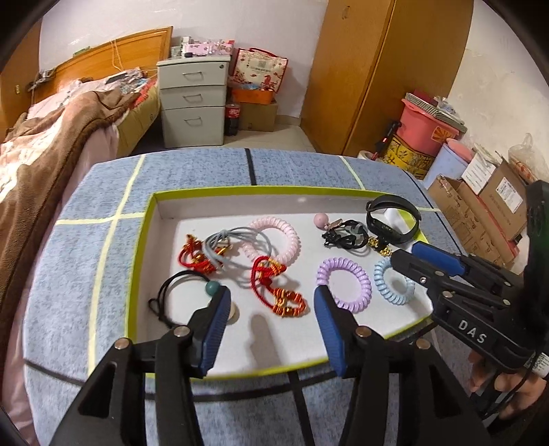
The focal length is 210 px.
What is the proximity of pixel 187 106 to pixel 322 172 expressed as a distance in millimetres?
1087

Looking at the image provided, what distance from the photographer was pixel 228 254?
17.9cm

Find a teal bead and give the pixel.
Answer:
(212,288)

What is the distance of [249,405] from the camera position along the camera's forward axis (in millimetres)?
109

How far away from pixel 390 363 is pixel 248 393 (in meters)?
0.099

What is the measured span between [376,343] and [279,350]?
88 mm

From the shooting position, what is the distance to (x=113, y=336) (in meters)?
0.114

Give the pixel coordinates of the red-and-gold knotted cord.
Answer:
(281,292)

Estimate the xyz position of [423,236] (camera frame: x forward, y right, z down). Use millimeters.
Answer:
(196, 174, 0)

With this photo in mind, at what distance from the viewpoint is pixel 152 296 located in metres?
0.141

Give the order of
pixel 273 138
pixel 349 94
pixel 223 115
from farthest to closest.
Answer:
pixel 273 138, pixel 223 115, pixel 349 94

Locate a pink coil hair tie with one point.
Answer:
[278,240]

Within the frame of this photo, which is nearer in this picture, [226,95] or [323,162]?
[323,162]

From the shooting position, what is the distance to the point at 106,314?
123mm

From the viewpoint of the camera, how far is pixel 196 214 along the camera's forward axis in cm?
19.7

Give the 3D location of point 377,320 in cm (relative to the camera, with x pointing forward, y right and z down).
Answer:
(16.0, 9.5, 7.5)

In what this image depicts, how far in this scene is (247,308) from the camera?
0.500 feet

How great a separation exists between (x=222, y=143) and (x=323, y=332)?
1348mm

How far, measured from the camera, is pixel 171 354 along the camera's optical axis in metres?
0.061

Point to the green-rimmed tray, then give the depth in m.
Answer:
(139, 261), 0.132 m

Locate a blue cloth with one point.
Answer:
(86, 247)

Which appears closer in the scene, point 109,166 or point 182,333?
point 182,333
